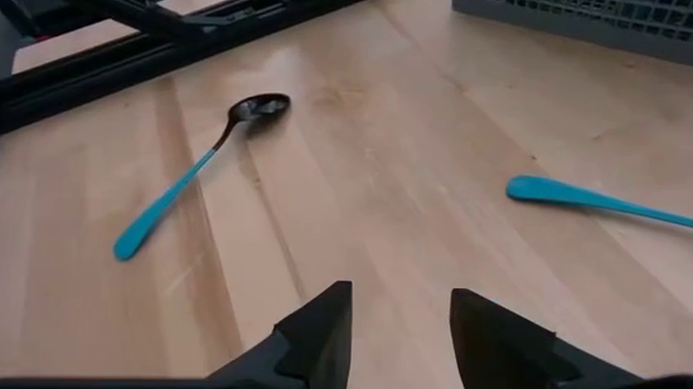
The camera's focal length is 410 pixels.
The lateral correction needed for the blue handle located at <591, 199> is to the right.
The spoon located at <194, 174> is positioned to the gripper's left.
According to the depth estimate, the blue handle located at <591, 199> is ten inches from the camera.
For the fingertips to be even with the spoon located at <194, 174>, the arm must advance nine inches.
